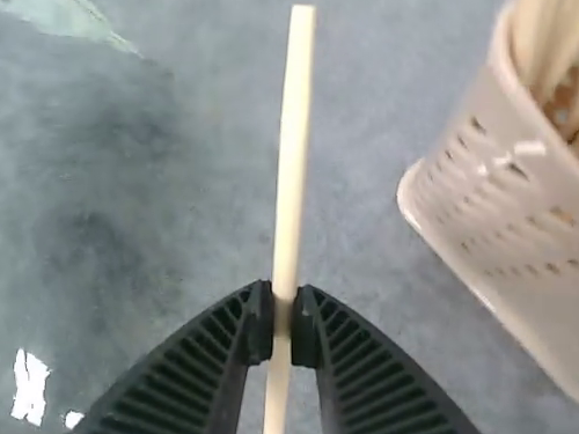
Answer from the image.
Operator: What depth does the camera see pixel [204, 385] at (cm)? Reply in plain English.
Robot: The camera sees pixel [204, 385] at a depth of 10 centimeters.
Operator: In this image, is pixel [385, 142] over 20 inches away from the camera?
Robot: no
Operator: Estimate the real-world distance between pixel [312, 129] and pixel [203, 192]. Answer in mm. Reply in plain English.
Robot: distance from pixel [312, 129] to pixel [203, 192] is roughly 67 millimeters
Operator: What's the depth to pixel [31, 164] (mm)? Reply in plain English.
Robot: Seen from the camera, pixel [31, 164] lies at a depth of 287 millimeters.
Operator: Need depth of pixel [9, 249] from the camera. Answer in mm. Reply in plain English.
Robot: From the viewpoint of this photo, pixel [9, 249] is 280 millimeters away.
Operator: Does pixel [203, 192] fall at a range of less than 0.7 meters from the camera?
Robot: yes
